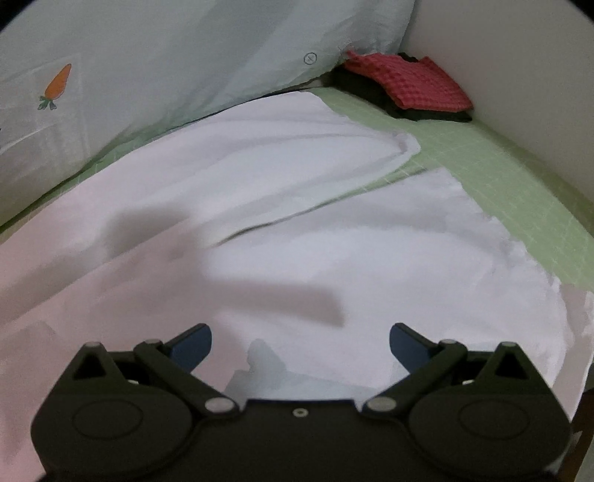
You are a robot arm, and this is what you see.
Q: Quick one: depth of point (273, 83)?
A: About 438 mm.
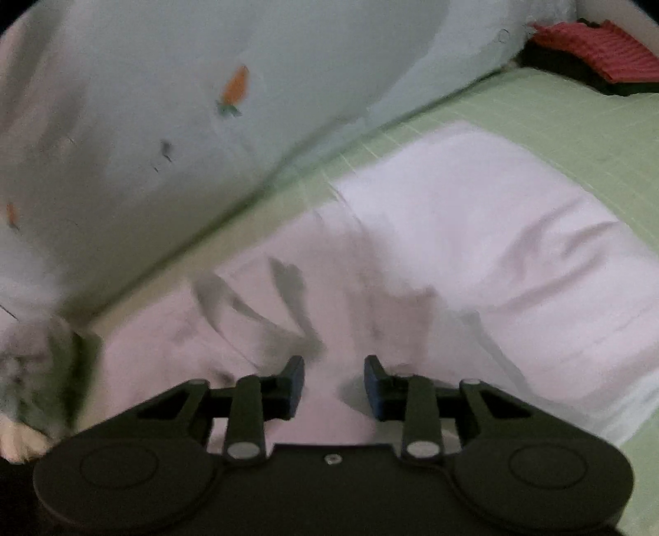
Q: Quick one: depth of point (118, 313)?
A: About 510 mm.
